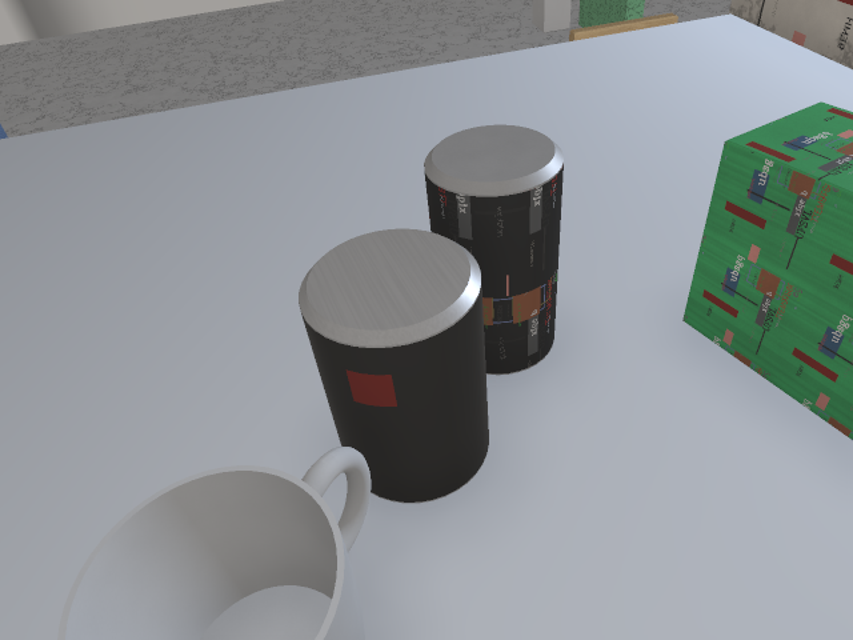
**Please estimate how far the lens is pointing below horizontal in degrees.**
41°.

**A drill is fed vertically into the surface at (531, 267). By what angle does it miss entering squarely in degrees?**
90°.

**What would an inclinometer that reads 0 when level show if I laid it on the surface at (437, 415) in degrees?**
90°.

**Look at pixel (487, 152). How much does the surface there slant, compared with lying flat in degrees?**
0°.

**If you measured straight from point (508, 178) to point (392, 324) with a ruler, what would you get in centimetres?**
9 centimeters.

